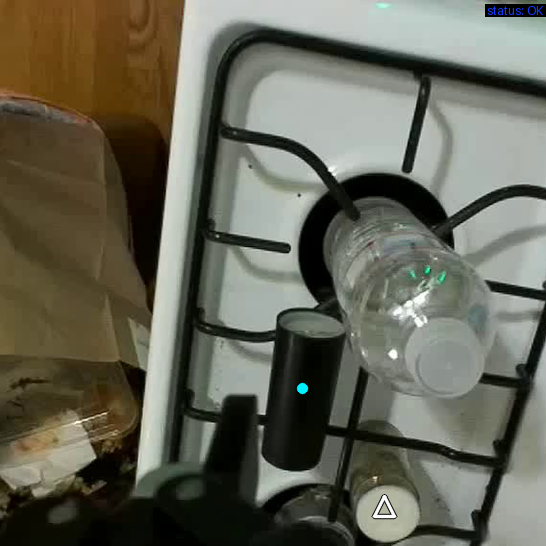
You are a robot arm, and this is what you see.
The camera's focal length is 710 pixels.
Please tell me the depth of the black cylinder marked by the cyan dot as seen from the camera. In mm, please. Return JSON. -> {"answer_mm": 406}
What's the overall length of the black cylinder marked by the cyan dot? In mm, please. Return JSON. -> {"answer_mm": 100}
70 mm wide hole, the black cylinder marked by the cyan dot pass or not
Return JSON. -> {"answer": true}
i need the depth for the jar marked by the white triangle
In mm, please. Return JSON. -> {"answer_mm": 428}
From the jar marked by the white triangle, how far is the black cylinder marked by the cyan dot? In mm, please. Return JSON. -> {"answer_mm": 91}
